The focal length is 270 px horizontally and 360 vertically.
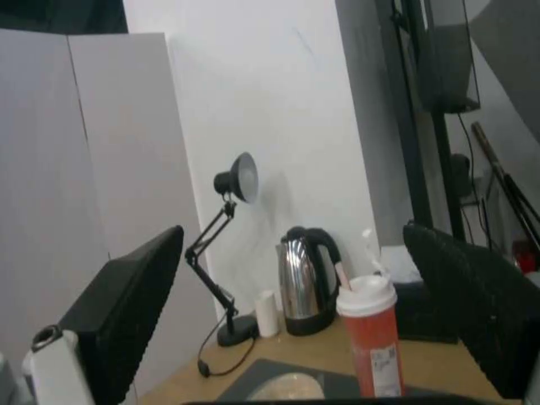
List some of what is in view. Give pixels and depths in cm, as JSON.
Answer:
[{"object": "red drink cup", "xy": [372, 337], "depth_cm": 38.4}]

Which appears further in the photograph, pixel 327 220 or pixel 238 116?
pixel 238 116

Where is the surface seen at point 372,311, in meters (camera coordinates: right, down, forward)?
(0.139, 0.112, 0.378)

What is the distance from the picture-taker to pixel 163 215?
1263mm

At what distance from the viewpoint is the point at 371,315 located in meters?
0.38

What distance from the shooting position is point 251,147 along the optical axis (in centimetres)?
106.3

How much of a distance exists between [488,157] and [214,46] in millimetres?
2549

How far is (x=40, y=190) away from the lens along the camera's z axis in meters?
1.04

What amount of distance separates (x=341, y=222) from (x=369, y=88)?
0.32 meters

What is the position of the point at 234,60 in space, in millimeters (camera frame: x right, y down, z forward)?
(-145, -420, 1059)

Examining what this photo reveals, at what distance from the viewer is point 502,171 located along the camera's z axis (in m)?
2.46

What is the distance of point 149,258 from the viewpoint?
0.304 feet

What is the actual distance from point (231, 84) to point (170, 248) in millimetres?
1054

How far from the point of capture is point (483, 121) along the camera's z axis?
2.57 meters

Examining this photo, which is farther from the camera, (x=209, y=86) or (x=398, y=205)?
(x=209, y=86)

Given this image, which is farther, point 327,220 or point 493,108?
point 493,108

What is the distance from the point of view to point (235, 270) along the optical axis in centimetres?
122.1

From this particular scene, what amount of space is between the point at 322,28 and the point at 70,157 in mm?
1039
